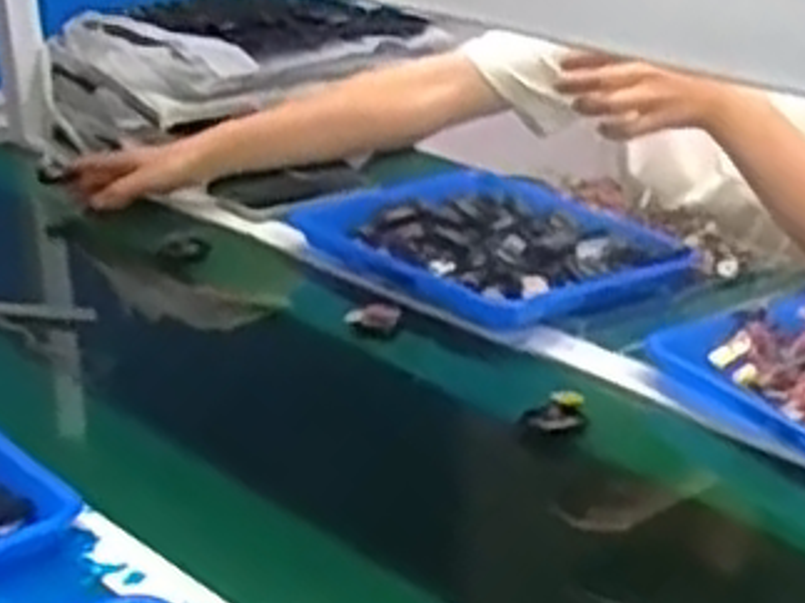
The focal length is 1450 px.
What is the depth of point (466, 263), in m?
1.262
